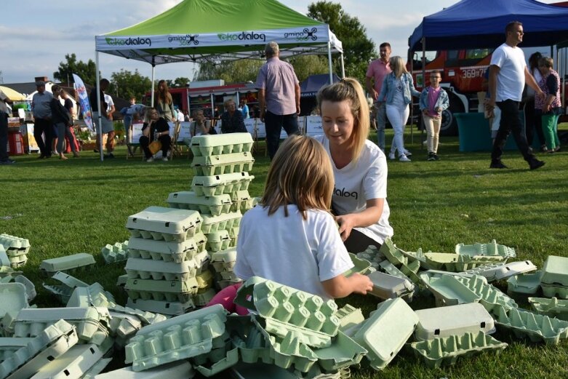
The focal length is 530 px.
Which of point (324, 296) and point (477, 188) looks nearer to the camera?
point (324, 296)

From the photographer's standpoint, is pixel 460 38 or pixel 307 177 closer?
pixel 307 177

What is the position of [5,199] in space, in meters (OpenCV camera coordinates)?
(-4.07, 0.15, 7.71)

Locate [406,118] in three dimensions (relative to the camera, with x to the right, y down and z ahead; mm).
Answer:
(2378, -1373, 10258)

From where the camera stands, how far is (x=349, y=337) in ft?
7.51

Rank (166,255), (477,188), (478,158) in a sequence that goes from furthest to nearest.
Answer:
(478,158), (477,188), (166,255)

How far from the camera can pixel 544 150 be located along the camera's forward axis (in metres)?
10.7

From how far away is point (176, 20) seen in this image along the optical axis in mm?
12852

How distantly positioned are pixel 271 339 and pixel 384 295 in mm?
1202

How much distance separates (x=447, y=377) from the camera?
2318 millimetres

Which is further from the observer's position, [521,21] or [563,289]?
[521,21]

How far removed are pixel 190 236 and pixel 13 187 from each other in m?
7.16

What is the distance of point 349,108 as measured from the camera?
317 cm

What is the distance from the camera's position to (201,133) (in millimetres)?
13359

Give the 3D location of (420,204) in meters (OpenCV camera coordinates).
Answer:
(1.54, 0.17, 5.97)

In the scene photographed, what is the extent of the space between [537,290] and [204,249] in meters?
2.07

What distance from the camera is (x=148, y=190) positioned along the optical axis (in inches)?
315

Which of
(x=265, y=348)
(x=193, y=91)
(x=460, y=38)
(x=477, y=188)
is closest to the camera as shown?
(x=265, y=348)

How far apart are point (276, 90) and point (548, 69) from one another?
18.1 ft

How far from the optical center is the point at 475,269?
349 centimetres

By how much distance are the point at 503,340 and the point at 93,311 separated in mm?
2000

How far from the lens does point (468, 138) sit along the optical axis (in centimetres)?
1164

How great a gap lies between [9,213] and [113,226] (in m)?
1.98
